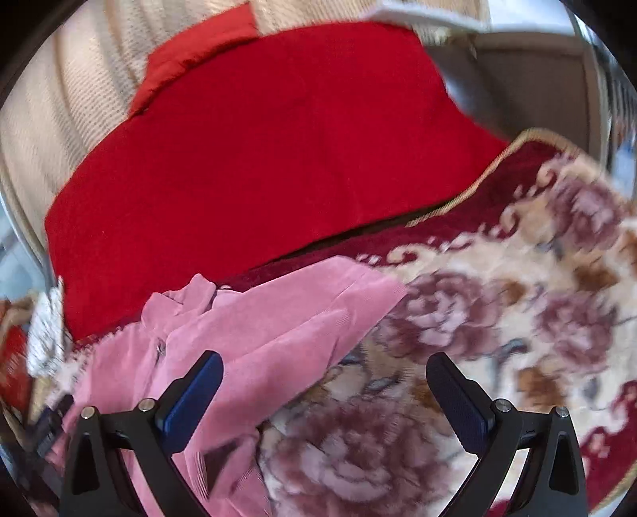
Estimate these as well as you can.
| depth at the point at [223, 216] | 403 millimetres |
| the floral blanket @ [497, 318] depth (from camera) | 189 millimetres |
| nearest to cam (the point at [432, 351]|the point at [362, 221]) | the point at [432, 351] |
| range to the point at [182, 255] | 421 millimetres |
| lens-to-point at [195, 269] distance | 420 millimetres |
| camera-to-point at [263, 460] distance | 152 millimetres |
